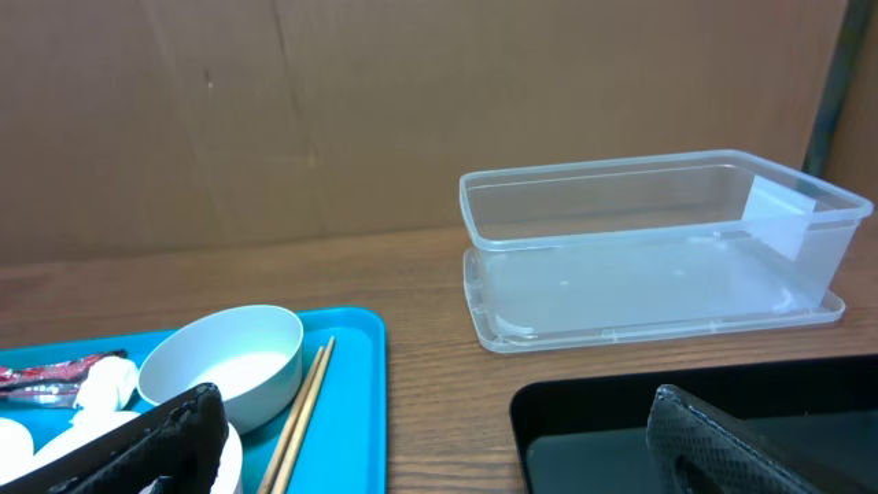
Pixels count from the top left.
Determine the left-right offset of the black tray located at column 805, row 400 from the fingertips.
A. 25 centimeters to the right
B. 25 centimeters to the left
A.
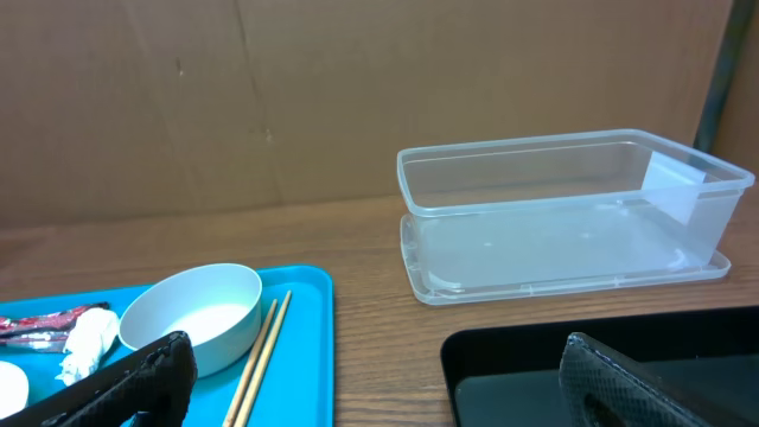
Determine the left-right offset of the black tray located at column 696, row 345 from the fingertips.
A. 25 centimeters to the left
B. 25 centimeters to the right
B.
